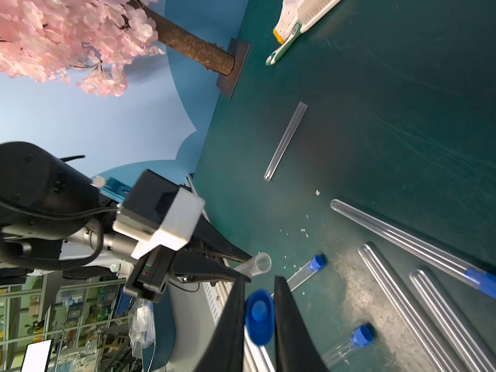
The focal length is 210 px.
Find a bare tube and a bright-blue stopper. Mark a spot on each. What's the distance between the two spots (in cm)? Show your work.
Bare tube: pixel (286, 140), depth ~ 38.3 cm
Bright-blue stopper: pixel (259, 316), depth ~ 7.6 cm
Difference in the image plane ~ 11.9 cm
Depth difference = 38.3 - 7.6 = 30.7 cm
Distance = sqrt(difference in the image plane**2 + depth difference**2) = sqrt(11.9**2 + 30.7**2) = 32.9 cm
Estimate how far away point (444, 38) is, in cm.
21.8
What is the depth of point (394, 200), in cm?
23.2
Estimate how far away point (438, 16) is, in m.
0.22
